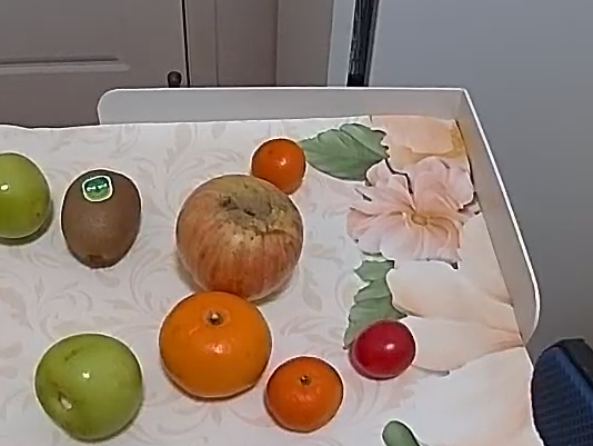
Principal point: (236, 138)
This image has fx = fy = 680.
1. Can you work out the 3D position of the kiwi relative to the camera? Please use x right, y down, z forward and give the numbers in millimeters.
(-84, 38, 400)
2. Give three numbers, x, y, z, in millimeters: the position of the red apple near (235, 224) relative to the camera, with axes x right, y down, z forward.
(-2, 38, 355)
